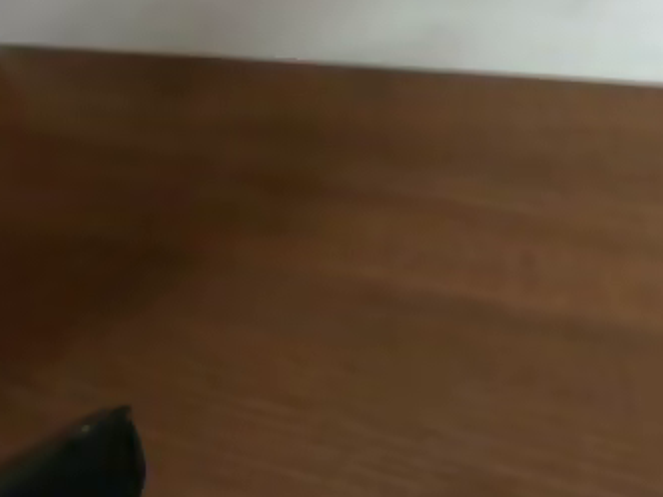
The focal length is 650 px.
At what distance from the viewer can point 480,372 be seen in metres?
0.324

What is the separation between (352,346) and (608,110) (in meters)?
0.203

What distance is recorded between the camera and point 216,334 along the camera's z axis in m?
0.390

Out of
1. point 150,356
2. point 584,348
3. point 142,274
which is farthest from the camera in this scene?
point 142,274

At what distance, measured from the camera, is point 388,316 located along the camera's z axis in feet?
1.167

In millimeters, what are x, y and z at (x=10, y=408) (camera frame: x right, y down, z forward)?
(-181, 91, 419)

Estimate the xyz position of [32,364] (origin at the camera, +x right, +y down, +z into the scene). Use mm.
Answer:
(-174, 68, 428)

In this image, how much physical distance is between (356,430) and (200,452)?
85 millimetres

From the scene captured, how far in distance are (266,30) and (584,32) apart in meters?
0.215

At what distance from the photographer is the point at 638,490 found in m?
0.273

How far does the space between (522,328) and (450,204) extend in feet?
0.285

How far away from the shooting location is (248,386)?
1.208ft

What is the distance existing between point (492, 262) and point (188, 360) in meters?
0.179

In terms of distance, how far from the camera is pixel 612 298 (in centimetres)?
31.4

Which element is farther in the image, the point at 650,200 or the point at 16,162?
the point at 16,162

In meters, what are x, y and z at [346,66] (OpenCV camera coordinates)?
(0.011, -0.127, 0.451)

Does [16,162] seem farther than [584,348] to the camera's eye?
Yes

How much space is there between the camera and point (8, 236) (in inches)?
19.16

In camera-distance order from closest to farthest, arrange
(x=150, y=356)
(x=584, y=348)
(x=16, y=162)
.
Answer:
(x=584, y=348), (x=150, y=356), (x=16, y=162)

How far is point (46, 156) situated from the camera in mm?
512

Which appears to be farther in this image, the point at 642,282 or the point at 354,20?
the point at 354,20

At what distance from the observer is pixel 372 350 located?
35.1 centimetres

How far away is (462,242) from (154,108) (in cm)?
26.2
